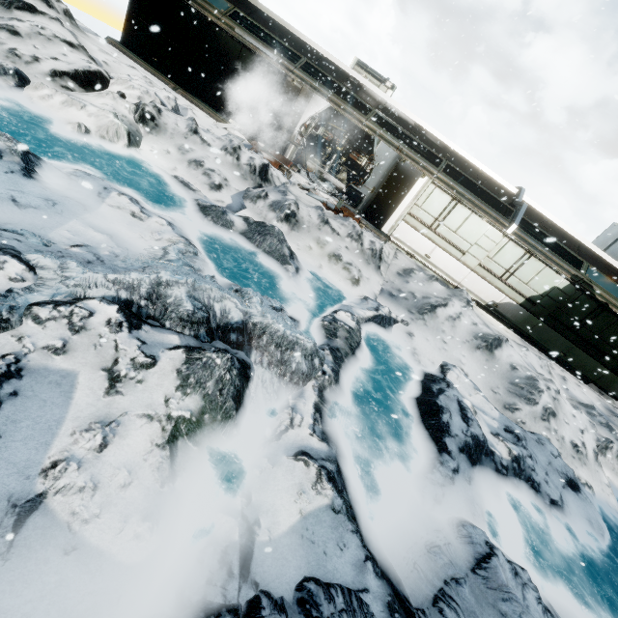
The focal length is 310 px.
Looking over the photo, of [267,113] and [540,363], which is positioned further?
[267,113]

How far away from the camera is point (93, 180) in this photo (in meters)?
6.01

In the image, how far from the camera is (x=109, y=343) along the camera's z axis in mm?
3268

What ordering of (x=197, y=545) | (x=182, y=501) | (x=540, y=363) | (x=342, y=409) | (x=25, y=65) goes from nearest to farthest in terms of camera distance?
(x=197, y=545), (x=182, y=501), (x=342, y=409), (x=25, y=65), (x=540, y=363)

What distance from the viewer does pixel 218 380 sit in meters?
3.57

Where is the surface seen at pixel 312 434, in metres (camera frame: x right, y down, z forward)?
(0.05, 1.69, 4.18)

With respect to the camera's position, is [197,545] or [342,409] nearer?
[197,545]

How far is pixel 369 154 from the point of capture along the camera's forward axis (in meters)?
19.9

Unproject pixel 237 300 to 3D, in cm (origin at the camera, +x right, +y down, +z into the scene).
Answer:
(-115, -13, 496)

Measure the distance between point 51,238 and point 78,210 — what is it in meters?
1.10

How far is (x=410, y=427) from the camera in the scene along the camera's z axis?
5.84 m

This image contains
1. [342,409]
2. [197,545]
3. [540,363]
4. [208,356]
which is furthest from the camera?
[540,363]

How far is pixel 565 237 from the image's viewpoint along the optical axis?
1389 cm

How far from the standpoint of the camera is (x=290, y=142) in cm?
1319

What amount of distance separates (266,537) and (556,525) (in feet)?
20.7

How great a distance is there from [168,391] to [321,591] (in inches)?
92.9

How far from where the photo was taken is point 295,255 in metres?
8.84

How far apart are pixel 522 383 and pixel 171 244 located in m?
10.2

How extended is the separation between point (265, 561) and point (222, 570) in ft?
1.26

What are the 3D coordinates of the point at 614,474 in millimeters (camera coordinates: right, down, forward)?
(9141, 4953, 9242)

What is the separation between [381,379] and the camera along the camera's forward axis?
690cm

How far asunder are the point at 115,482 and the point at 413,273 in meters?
10.9

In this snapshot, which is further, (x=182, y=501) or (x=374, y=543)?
(x=374, y=543)
